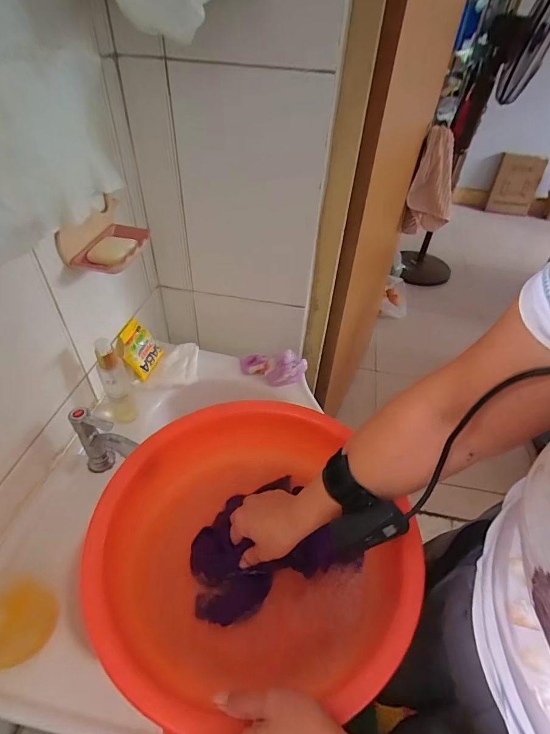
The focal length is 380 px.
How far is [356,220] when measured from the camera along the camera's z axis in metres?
0.79

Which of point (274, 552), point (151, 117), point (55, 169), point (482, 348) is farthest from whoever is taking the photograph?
point (151, 117)

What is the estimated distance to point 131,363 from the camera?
0.72m

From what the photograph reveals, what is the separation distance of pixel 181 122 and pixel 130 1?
28.9 cm

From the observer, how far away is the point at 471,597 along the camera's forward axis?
1.182 ft

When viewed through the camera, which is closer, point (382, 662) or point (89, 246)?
point (382, 662)

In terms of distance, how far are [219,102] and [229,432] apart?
0.57m

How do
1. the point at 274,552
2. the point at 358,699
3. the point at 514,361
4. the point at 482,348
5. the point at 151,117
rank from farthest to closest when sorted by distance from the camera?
1. the point at 151,117
2. the point at 274,552
3. the point at 358,699
4. the point at 482,348
5. the point at 514,361

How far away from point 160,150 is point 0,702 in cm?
82.9

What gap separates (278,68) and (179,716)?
758 millimetres

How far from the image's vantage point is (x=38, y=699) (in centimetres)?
40.8

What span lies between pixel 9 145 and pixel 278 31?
1.123 ft

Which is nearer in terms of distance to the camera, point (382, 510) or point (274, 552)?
point (382, 510)

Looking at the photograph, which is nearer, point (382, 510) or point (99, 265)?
point (382, 510)

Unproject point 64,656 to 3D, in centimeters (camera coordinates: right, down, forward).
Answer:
(-24.9, 34.2, 45.1)

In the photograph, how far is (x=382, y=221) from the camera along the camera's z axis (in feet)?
5.51

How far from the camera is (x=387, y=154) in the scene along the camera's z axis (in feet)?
4.26

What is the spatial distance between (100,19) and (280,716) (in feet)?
2.76

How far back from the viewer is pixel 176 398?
736mm

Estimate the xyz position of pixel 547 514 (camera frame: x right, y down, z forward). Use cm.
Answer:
(15.2, 8.2, 21.3)

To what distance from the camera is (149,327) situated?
927 millimetres

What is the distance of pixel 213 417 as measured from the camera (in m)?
0.55

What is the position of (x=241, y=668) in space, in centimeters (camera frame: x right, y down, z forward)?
(-3.7, 33.4, 42.2)
